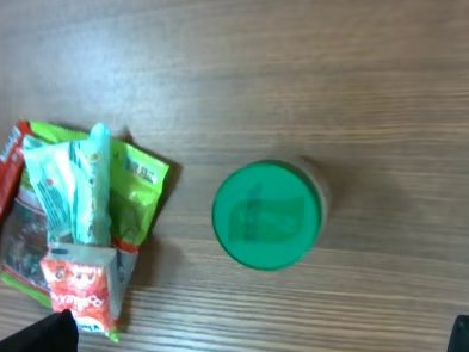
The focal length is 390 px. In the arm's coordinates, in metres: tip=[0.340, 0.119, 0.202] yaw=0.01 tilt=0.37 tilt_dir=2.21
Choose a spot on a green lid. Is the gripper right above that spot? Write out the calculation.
Green lid: pixel (267, 203)
Where the gripper would land: (314, 224)
Error right in the image ≈ -0.027 m
Error up in the image ≈ 0.011 m
Image right, in the arm's axes = (cos(yaw), sin(yaw)) = (cos(0.01), sin(0.01)) = (1.000, 0.010)
Image up, in the arm's axes = (-sin(yaw), cos(yaw)) = (-0.010, 1.000)
Move = error right × image right + error up × image up = -0.027 × (1.000, 0.010) + 0.011 × (-0.010, 1.000) = (-0.027, 0.011) m
Goal = tip + move = (0.340, 0.119) + (-0.027, 0.011) = (0.313, 0.130) m
Length of the move = √((-0.027)² + 0.011²) = 0.029 m
Lined up (within 0.02 m)? 0.029 ≥ 0.02, so no
